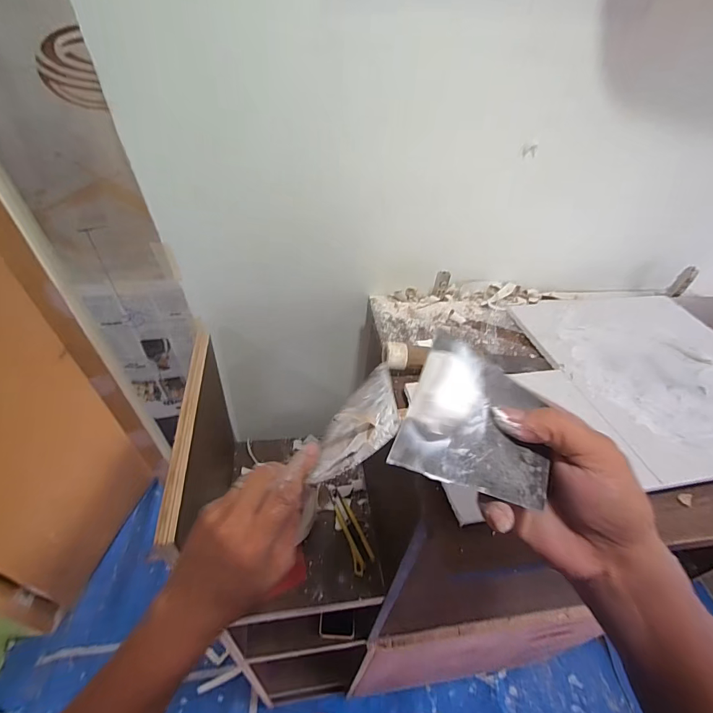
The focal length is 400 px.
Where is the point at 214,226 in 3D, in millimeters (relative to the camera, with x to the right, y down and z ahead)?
(-207, -190, 578)

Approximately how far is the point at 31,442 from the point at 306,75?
66.13 inches

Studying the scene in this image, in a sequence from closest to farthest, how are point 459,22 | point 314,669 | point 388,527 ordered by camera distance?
point 459,22 → point 388,527 → point 314,669

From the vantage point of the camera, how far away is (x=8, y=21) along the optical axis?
0.38 meters

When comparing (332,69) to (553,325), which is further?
(553,325)

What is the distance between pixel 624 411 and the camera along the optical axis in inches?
18.46

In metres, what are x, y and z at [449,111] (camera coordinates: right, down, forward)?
(0.122, -0.322, 0.521)

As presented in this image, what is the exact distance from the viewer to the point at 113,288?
59.5 cm

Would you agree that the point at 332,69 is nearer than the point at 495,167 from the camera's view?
Yes

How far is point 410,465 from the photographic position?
218mm

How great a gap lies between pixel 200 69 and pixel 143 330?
15.43 inches

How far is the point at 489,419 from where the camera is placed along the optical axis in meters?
0.25

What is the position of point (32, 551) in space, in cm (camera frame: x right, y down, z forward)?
(-128.7, 77.3, 157.4)

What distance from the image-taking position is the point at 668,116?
545mm

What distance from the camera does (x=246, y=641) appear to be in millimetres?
862

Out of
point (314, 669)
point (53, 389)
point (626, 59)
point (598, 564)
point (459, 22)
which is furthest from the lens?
point (53, 389)

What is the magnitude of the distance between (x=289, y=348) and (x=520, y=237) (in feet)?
1.46

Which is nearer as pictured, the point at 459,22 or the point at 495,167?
the point at 459,22

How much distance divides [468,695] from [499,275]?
1666mm

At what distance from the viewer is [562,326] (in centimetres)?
59.8

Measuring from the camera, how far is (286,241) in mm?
624

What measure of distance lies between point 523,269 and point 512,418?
0.52 m

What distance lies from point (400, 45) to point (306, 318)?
0.41 m
